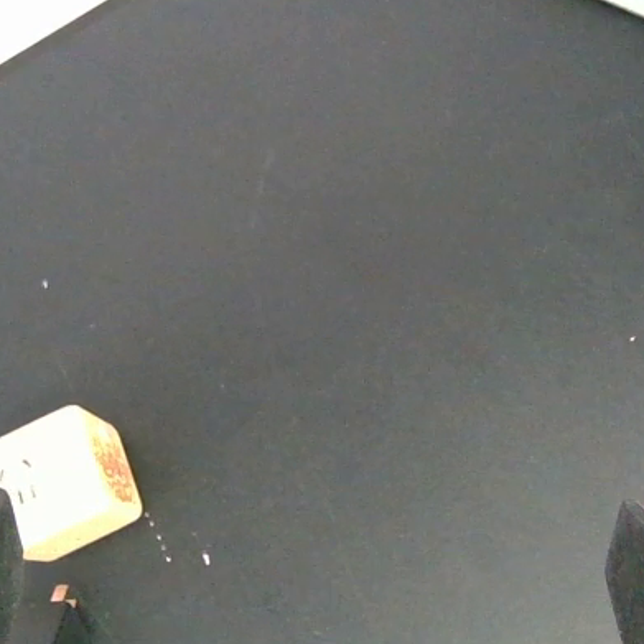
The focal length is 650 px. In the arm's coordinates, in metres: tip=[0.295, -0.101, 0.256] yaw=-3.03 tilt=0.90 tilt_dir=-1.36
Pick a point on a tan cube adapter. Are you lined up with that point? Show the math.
Tan cube adapter: pixel (63, 468)
Going straight down, the gripper lands at: (378, 599)
Gap right in the picture ≈ -0.145 m
Gap up in the picture ≈ 0.054 m
Picture right, in the arm's axes = (cos(yaw), sin(yaw)) = (cos(-3.03), sin(-3.03)) = (-0.994, -0.111)
Picture up, in the arm's axes = (-sin(yaw), cos(yaw)) = (0.111, -0.994)
Move = gap right × picture right + gap up × picture up = -0.145 × (-0.994, -0.111) + 0.054 × (0.111, -0.994) = (0.150, -0.038) m
Target = tip + move = (0.295, -0.101) + (0.150, -0.038) = (0.445, -0.139) m
Length of the move = √(0.150² + (-0.038)²) = 0.155 m
Lined up (within 0.02 m)? 0.155 ≥ 0.02, so no
